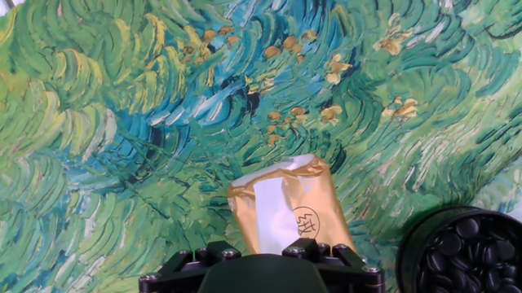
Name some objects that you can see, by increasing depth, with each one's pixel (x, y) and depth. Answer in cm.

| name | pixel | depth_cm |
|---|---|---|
| orange paper package | [272, 207] | 30.2 |
| black glossy bean | [459, 278] | 33.4 |
| black glossy bean | [460, 262] | 33.6 |
| black glossy bean | [435, 260] | 33.6 |
| black glossy bean | [493, 280] | 33.7 |
| black glossy bean | [450, 243] | 33.8 |
| black glossy bean | [490, 254] | 33.9 |
| black glossy bean | [479, 247] | 33.9 |
| black round container | [484, 245] | 34.0 |
| black glossy bean | [506, 251] | 34.0 |
| black glossy bean | [497, 234] | 34.1 |
| black glossy bean | [468, 228] | 34.1 |

